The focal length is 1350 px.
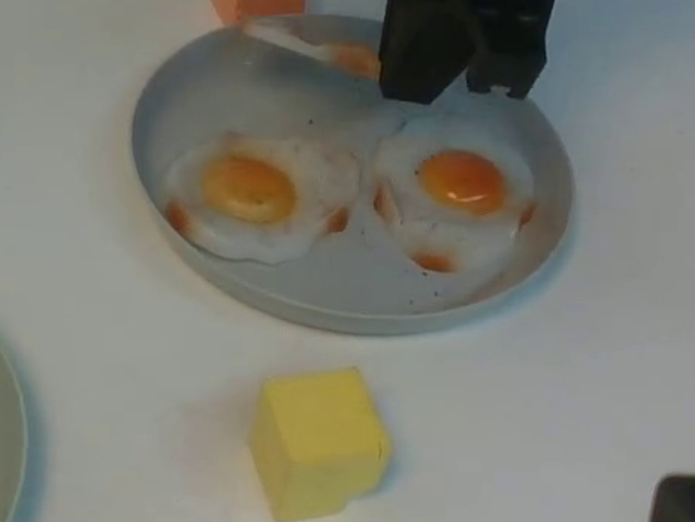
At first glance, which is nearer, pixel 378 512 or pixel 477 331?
pixel 378 512

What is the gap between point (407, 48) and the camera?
502 millimetres

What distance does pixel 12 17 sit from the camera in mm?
614

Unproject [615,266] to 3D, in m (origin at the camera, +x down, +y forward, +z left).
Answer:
(0.002, 0.563, -0.108)

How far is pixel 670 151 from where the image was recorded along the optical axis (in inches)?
24.48

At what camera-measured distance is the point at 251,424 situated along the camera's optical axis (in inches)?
18.62

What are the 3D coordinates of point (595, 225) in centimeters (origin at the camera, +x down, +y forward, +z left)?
(-1.5, 57.9, -10.3)

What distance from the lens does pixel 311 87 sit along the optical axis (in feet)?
1.981

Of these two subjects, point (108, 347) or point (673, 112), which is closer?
point (108, 347)

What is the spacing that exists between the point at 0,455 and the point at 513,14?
0.228 metres

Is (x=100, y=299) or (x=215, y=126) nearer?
(x=100, y=299)

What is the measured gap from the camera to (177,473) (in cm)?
45.2

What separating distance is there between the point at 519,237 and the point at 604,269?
0.121ft

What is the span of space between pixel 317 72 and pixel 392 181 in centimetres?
7.6

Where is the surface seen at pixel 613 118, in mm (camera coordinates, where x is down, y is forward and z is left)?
(-65, 633, -121)

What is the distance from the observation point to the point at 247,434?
469 mm

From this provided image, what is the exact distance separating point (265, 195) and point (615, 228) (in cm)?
15.0

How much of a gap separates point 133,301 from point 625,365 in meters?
0.188

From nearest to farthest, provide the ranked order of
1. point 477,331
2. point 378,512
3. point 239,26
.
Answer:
point 378,512 → point 477,331 → point 239,26

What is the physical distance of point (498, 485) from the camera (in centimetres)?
47.4

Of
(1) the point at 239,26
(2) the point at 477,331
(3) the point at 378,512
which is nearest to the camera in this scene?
(3) the point at 378,512

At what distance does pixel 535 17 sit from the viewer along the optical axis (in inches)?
18.47

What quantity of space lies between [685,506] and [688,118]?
554 millimetres
